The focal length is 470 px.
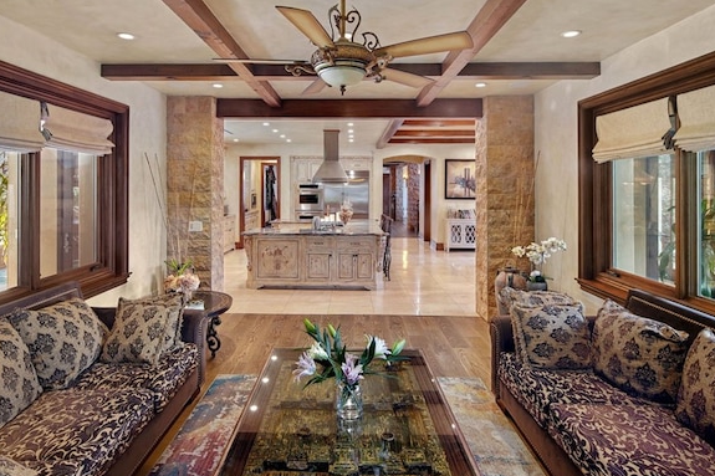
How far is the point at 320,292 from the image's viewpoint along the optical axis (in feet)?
23.2

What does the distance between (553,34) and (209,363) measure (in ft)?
12.1

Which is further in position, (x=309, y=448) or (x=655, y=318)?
(x=655, y=318)

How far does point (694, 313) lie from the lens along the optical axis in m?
2.59

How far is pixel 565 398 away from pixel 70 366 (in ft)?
8.54

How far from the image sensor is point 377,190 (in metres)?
11.8

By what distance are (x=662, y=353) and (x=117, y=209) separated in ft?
14.2

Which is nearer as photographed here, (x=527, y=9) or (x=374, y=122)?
(x=527, y=9)

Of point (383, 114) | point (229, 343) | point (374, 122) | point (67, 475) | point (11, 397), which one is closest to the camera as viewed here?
point (67, 475)

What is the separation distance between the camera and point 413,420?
2181 mm

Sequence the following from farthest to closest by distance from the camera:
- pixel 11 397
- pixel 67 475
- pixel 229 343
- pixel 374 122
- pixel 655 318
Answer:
pixel 374 122 → pixel 229 343 → pixel 655 318 → pixel 11 397 → pixel 67 475

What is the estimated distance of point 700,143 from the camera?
2948 millimetres

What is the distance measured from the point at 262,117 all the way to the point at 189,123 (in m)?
0.82

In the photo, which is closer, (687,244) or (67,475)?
(67,475)

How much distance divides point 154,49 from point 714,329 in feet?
13.3

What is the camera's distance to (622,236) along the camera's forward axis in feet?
13.6

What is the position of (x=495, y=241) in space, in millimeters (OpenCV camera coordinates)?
(1545, 43, 5374)

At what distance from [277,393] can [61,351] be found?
119 cm

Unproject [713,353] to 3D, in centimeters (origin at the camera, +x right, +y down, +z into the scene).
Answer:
(157, 51, 214)

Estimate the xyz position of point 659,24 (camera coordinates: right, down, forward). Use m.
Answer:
(1.94, -1.37, 3.12)

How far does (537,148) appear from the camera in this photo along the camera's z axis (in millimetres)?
5268

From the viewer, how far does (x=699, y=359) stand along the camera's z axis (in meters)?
2.19

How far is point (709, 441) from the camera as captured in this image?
78.9 inches
